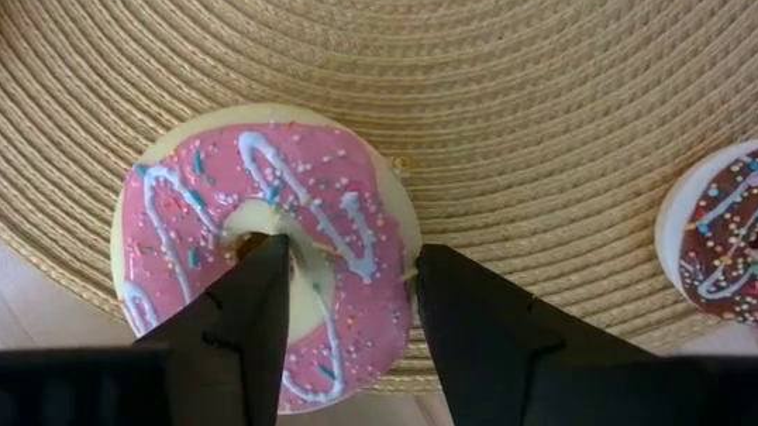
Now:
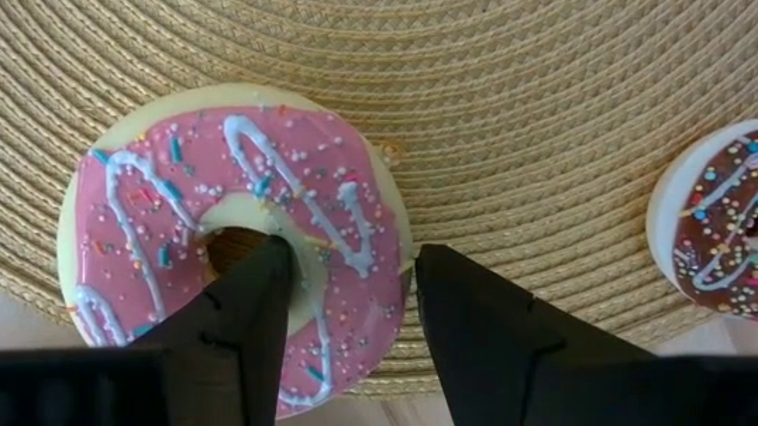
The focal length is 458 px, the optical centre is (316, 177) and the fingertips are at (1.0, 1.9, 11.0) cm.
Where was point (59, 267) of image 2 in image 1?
[112, 268]
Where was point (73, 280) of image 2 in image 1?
[122, 278]
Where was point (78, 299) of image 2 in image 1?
[125, 294]
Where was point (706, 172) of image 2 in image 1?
[709, 189]
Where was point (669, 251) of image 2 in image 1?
[676, 262]
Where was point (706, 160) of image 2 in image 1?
[710, 177]
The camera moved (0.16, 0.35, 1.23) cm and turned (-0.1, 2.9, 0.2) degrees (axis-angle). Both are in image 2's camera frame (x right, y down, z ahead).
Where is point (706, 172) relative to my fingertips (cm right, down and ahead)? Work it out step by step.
Same point in image 1: (709, 189)
Lens distortion: small
With the camera's turn undone = (709, 189) rotated by (0.1, -2.9, -0.2) degrees = (670, 186)
Parallax in x = 670 − 706 = -36 px
Pixels from centre = 670 − 316 = 354 px
Depth = (focal length × move right − pixels from centre × move ahead) / parallax = (458 × 0.16 − 354 × 1.23) / (-36) = (73.28 − 435.42) / (-36) = -362.14 / (-36) = 10.1 cm
Right of the camera = (x − centre x) × depth / focal length = (706 − 316) × 10.1 / 458 = 8.6 cm
Down from the camera = (y − centre y) × depth / focal length = (172 − 177) × 10.1 / 458 = -0.1 cm
Offset = (right, down, depth) − fingertips = (8.6, -0.1, 10.1) − (1.0, 1.9, 11.0) = (7.6, -2.0, -0.9) cm
Would the fingertips close on that exact spot? no
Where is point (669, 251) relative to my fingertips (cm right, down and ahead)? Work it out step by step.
Same point in image 1: (676, 262)
Lens distortion: small
With the camera's turn undone = (676, 262) rotated by (0.1, -2.9, -0.2) degrees = (640, 257)
Parallax in x = 640 − 669 = -29 px
Pixels from centre = 640 − 316 = 324 px
Depth = (focal length × move right − pixels from centre × move ahead) / parallax = (458 × 0.16 − 324 × 1.23) / (-29) = (73.28 − 398.52) / (-29) = -325.24 / (-29) = 11.2 cm
Right of the camera ≈ 8.8 cm
Down from the camera ≈ 1.8 cm
Offset = (right, down, depth) − fingertips = (8.8, 1.8, 11.2) − (1.0, 1.9, 11.0) = (7.8, -0.1, 0.2) cm
Would the fingertips close on that exact spot? no
